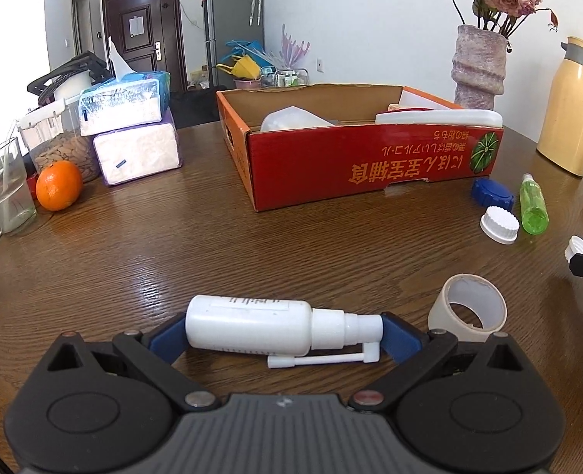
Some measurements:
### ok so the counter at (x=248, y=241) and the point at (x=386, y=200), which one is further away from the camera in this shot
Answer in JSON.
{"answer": "point at (x=386, y=200)"}

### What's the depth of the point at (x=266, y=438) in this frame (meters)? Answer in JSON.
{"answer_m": 0.045}

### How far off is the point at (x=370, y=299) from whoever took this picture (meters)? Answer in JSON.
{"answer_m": 0.168}

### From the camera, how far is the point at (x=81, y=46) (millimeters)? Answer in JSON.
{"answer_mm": 2168}

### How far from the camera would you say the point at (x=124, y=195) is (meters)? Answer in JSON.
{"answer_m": 0.273}

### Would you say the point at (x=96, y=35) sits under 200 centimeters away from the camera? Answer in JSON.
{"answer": false}

